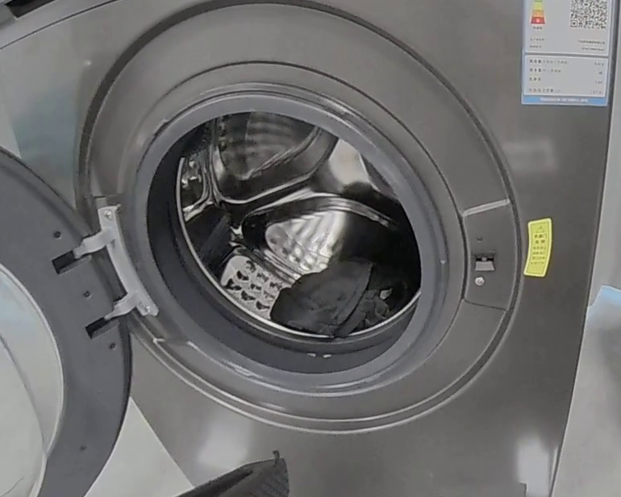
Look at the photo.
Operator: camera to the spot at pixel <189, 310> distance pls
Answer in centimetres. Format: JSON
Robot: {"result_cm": 50}
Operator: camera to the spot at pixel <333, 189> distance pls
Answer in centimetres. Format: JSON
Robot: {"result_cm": 68}
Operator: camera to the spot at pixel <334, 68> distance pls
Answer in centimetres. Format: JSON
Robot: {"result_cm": 31}
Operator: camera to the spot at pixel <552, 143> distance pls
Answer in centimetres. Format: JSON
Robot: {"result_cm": 27}
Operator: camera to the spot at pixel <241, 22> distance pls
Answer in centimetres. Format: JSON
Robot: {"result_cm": 32}
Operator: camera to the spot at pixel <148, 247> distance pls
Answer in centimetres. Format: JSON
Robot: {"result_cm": 46}
